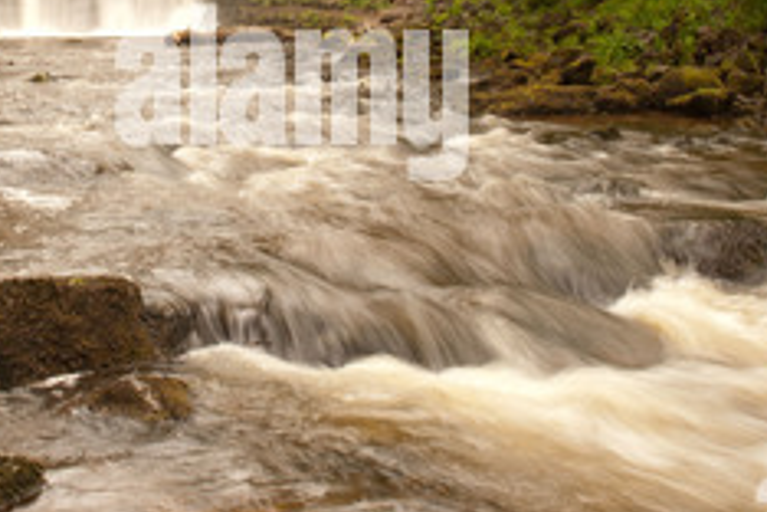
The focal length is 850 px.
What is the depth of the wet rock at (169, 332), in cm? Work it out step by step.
Opposite edges: (169, 302), (169, 356)
Real span ≈ 27.2 cm
Apparent span = 356 - 302 = 54 px
Depth = focal length · real span / apparent span = 850 · 27.2 / 54 = 428.1 cm
